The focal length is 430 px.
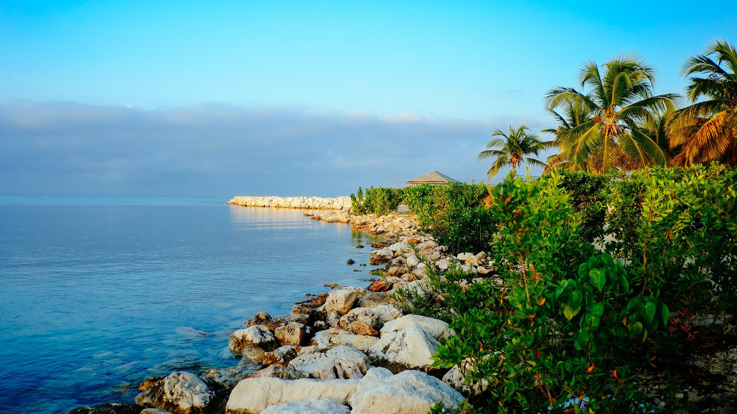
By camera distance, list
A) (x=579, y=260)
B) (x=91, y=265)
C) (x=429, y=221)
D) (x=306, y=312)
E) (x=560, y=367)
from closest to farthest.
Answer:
(x=560, y=367) < (x=579, y=260) < (x=306, y=312) < (x=91, y=265) < (x=429, y=221)

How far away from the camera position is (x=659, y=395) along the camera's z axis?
4.43 metres

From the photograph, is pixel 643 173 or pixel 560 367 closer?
pixel 560 367

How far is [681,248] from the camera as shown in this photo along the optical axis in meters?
4.26

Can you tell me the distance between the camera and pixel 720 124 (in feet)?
59.2

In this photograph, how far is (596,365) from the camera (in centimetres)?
305

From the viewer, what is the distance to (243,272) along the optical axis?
1653 centimetres

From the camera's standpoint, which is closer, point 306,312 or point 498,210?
point 498,210

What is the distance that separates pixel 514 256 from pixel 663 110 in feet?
78.4

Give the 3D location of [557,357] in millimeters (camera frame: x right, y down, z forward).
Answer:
(1403, 1121, 3199)

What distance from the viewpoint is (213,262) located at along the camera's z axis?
19.0m

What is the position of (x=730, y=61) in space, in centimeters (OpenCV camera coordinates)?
(1528, -616, 1817)

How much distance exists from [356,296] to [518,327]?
7073 mm

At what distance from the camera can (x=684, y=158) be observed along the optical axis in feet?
69.2

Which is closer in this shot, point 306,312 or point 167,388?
point 167,388

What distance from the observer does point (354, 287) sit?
1327 cm

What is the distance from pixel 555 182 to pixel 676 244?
142 cm

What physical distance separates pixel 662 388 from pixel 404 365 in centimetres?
310

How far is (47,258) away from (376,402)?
21.4 metres

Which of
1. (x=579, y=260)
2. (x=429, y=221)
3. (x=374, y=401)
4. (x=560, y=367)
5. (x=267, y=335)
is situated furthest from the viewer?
(x=429, y=221)

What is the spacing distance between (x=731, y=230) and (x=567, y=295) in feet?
9.93

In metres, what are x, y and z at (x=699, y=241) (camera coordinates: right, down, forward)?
(3.48, 0.37, 4.53)

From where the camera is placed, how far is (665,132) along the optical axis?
24.2 m
